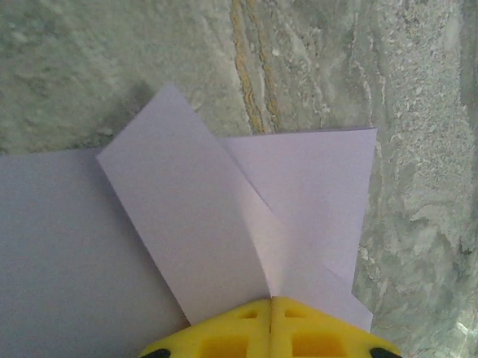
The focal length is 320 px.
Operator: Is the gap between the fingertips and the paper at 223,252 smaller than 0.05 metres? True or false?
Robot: True
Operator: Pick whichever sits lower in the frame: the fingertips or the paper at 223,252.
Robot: The fingertips
